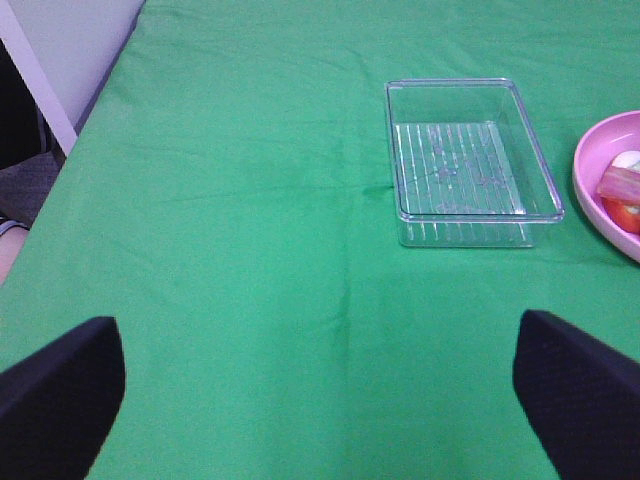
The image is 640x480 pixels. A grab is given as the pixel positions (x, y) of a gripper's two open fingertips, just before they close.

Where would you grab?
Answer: [[493, 150], [538, 134]]

